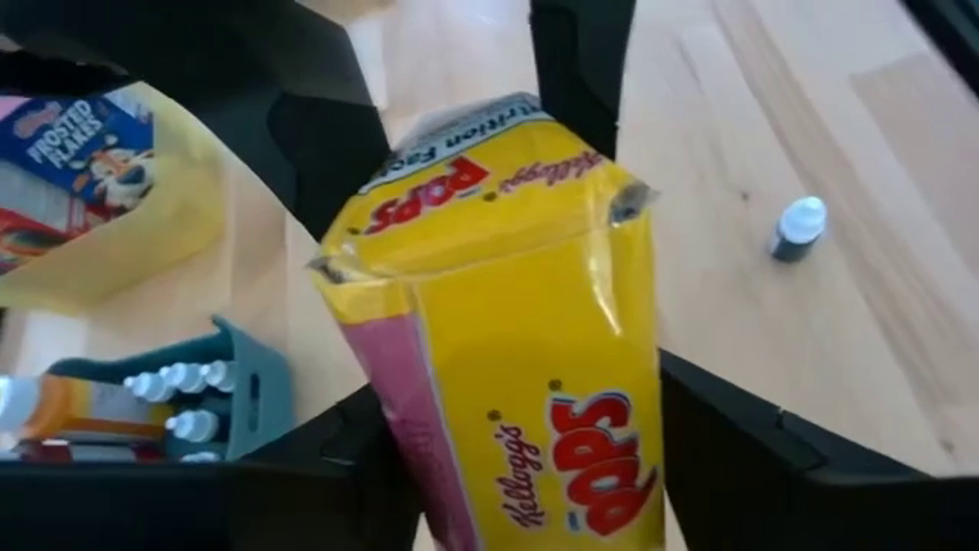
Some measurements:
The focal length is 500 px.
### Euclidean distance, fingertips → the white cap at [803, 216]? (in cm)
18.0 cm

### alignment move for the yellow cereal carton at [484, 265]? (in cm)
1.1 cm left, 3.7 cm up

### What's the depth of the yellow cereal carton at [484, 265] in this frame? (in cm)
5.8 cm

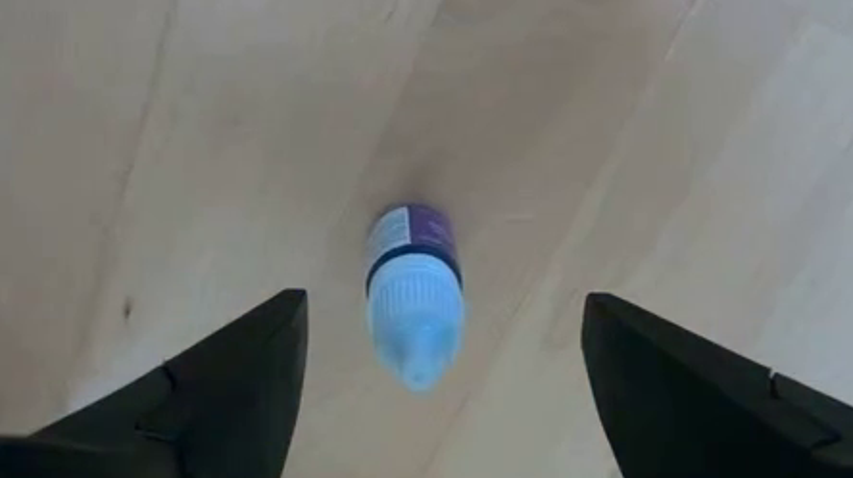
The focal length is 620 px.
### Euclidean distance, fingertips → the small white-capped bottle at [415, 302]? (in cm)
0.6 cm

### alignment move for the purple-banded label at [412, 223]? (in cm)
0.5 cm left, 0.9 cm up

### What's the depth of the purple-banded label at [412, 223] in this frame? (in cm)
12.8 cm

